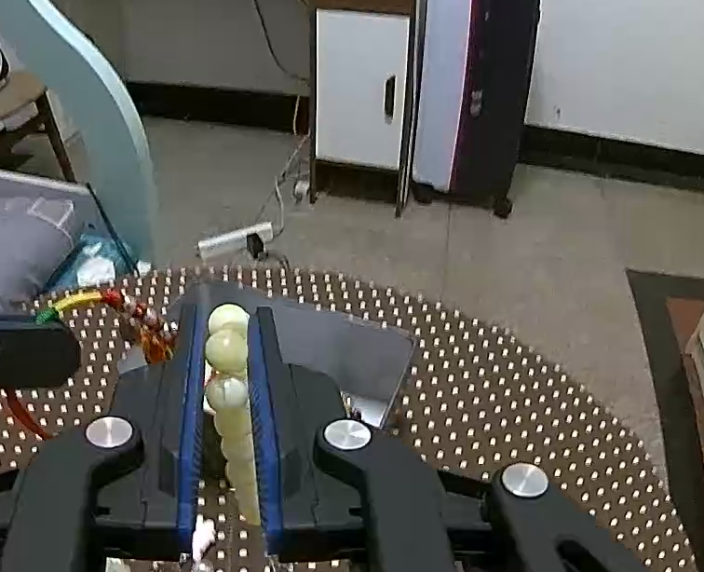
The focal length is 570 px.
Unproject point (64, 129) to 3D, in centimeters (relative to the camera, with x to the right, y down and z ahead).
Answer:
(-109.2, -58.7, 195.4)

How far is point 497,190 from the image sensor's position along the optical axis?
178.5 centimetres

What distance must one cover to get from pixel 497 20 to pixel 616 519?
1431 millimetres

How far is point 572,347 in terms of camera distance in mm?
1397

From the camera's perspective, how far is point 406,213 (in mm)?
1819

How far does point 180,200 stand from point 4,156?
0.585 metres

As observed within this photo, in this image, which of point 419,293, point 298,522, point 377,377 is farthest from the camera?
point 419,293

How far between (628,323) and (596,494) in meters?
1.300

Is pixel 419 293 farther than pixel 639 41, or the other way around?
pixel 639 41

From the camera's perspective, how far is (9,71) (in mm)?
1470

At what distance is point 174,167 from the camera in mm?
1972

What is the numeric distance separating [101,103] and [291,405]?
31.02 inches

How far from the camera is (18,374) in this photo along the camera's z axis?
0.422 ft

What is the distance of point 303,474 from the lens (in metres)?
0.081

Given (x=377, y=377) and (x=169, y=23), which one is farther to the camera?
(x=169, y=23)

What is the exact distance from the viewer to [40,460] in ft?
0.223

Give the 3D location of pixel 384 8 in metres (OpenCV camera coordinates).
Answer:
(0.108, -0.712, 1.390)

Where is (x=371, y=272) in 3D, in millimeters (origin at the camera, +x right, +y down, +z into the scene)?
(52, -36, 1579)

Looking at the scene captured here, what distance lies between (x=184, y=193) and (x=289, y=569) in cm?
169.8

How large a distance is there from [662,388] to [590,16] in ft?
4.377

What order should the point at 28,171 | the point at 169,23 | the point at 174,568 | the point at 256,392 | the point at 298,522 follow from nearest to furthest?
1. the point at 298,522
2. the point at 256,392
3. the point at 174,568
4. the point at 28,171
5. the point at 169,23

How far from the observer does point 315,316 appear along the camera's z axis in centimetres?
33.9

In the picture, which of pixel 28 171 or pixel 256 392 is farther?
pixel 28 171
